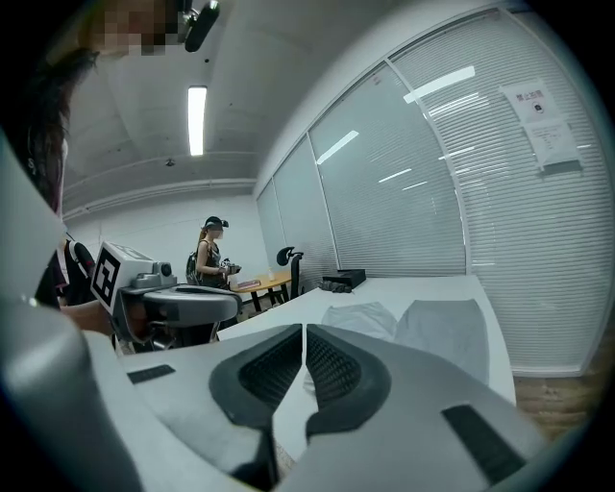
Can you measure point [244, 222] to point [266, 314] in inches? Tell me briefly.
Around 103.7 inches, point to point.
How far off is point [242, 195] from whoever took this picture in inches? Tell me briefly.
The camera is 117.5 inches from point [242, 195].
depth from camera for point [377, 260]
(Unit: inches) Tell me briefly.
The depth is 42.6 inches.
